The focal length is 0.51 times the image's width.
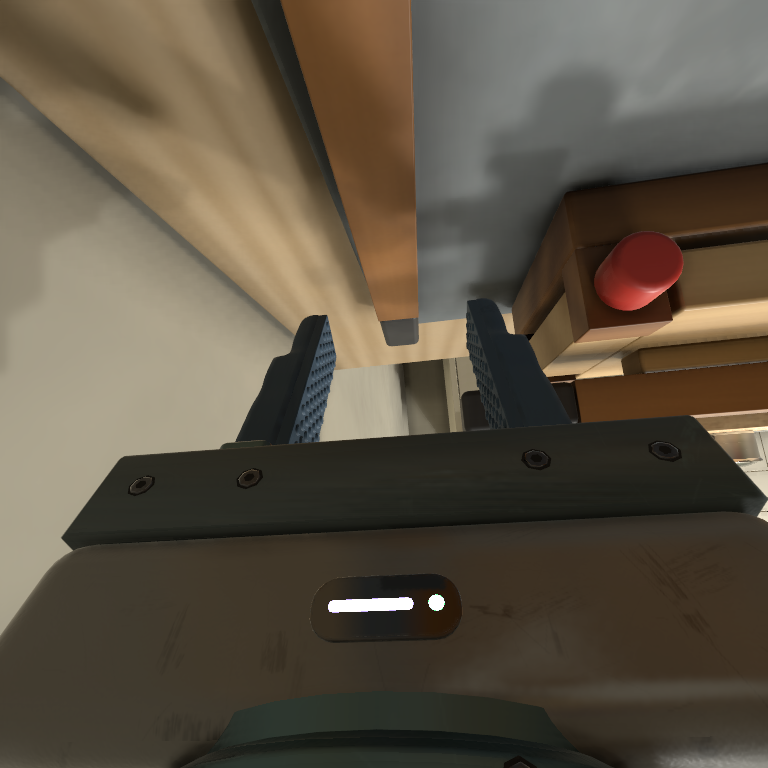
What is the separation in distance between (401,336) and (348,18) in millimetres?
210

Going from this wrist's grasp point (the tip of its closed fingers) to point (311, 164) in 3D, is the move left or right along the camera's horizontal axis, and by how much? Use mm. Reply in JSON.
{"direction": "left", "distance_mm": 35}

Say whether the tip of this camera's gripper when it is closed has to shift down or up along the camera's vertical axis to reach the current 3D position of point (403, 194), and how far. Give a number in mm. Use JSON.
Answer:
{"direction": "up", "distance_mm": 42}

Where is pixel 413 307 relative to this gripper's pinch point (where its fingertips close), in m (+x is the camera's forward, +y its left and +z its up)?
(0.074, -0.011, 0.023)

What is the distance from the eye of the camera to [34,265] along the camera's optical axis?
0.438ft

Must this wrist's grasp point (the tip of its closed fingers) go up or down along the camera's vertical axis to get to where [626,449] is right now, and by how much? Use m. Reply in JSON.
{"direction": "down", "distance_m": 0.032}

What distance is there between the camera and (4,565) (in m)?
0.12

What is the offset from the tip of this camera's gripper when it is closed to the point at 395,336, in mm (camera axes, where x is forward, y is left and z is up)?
(125, -2, 12)

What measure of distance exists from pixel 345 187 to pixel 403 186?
0.061ft

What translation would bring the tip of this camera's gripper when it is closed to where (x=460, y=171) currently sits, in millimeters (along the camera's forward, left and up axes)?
(1, -25, 63)

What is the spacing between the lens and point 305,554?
0.196 ft

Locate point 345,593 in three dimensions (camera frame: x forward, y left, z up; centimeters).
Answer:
(5.4, 0.5, -2.7)

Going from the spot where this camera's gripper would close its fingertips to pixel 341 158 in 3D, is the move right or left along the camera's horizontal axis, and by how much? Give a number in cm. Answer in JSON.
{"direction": "left", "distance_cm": 1.8}

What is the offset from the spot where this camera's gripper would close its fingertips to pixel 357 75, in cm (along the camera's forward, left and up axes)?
(-6.8, 1.2, 4.9)

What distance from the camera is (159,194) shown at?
0.575ft

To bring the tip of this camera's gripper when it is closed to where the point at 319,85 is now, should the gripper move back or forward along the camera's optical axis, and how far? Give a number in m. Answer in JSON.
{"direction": "back", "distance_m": 0.066}

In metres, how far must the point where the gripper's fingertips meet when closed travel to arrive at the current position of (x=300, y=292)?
0.14

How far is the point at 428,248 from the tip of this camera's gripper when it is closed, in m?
0.08

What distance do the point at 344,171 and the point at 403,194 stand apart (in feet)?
0.07

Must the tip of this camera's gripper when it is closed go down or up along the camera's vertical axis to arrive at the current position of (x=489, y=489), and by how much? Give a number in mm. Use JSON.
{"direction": "down", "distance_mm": 38}
